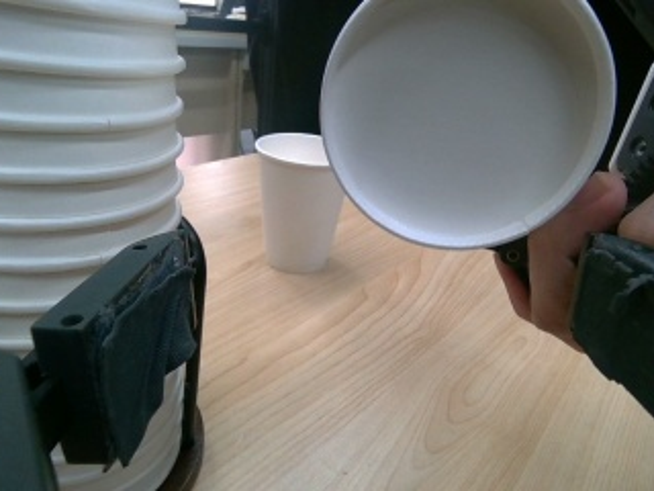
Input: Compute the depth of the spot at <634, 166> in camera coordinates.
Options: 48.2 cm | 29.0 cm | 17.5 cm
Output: 17.5 cm
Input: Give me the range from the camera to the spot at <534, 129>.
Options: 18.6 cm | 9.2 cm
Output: 9.2 cm
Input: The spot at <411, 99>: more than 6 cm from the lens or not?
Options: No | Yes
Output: Yes
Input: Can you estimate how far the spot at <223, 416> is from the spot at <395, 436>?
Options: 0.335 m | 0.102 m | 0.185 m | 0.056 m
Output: 0.102 m
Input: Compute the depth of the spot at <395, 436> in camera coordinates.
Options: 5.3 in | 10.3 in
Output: 10.3 in
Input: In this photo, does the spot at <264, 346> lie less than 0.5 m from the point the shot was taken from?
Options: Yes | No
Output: Yes
